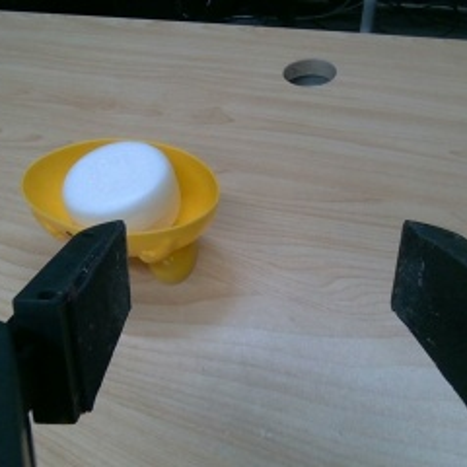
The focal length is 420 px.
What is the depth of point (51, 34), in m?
0.523
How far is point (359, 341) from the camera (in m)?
0.224
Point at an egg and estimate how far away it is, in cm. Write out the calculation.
Position in the image: (119, 185)
Opposite edges: (63, 186), (178, 186)
Span in pixels = 178 - 63 = 115 px
True span ≈ 6.4 cm
Depth = focal length * true span / span in pixels = 420 * 6.4 / 115 = 23.4 cm
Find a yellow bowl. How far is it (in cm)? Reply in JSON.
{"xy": [162, 248], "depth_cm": 22.6}
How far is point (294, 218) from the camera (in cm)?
28.5
